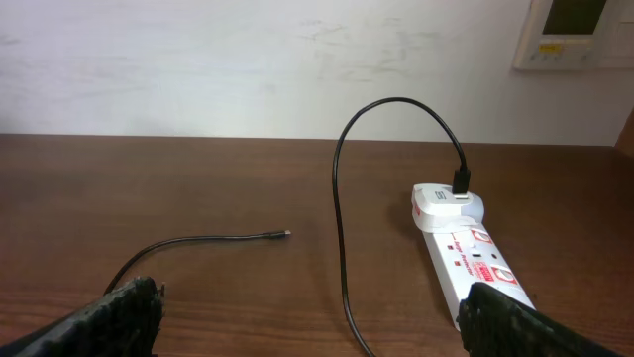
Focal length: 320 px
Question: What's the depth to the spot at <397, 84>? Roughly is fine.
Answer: About 57 centimeters.

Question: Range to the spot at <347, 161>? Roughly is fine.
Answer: The spot at <347, 161> sits about 55 centimeters away.

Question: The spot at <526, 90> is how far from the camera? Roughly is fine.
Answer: About 58 centimeters from the camera.

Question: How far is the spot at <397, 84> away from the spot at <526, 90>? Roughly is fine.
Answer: ~23 centimeters

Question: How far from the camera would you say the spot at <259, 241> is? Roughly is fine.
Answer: Its depth is about 37 centimeters.

